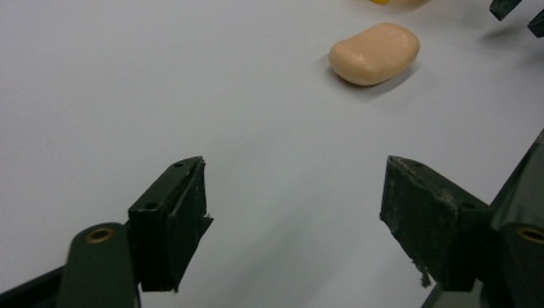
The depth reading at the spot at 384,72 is 235 millimeters.
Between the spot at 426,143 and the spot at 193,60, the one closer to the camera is the spot at 426,143.
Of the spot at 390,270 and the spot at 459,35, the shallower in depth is the spot at 390,270.
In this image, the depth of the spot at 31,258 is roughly 146 millimeters.
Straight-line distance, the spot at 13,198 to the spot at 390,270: 225 millimeters.
